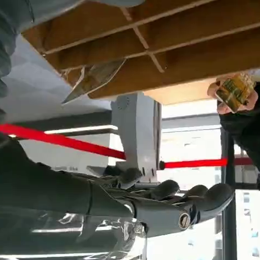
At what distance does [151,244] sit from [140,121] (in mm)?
3144

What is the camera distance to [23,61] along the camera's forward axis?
87.30 inches

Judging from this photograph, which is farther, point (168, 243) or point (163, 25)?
point (168, 243)

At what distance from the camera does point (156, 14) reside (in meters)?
0.169

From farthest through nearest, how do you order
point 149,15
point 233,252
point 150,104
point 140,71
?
point 233,252 > point 150,104 > point 140,71 > point 149,15

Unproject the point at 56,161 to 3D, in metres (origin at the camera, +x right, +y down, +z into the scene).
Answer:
(-1.138, 0.496, 3.953)

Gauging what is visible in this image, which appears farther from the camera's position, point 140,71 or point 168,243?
point 168,243

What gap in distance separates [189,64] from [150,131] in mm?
1335

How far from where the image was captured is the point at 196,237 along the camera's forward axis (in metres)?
3.519

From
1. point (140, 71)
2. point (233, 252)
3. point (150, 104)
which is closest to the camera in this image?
point (140, 71)

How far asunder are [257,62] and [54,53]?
189mm

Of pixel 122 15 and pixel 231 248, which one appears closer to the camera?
pixel 122 15

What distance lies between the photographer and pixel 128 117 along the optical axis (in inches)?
56.30

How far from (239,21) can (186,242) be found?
3.963m

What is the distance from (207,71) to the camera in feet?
0.635

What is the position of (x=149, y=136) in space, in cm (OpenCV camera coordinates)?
(12.6, 3.9, 150.9)

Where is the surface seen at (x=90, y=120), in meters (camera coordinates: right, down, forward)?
(-0.586, -0.142, 3.764)

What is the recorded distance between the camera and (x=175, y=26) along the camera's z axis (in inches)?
7.40

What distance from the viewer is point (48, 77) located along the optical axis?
2.530 meters

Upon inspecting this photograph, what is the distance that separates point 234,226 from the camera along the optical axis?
3.161 m

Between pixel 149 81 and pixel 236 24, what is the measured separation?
9.2 cm

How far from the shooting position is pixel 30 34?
0.226 metres

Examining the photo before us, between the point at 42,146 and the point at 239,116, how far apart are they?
4.026 metres
